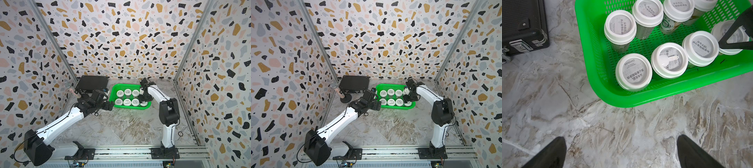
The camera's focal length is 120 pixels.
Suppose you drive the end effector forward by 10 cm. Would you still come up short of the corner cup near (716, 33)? Yes
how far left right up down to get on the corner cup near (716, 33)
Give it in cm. Right 20.6 cm / up 4.8 cm
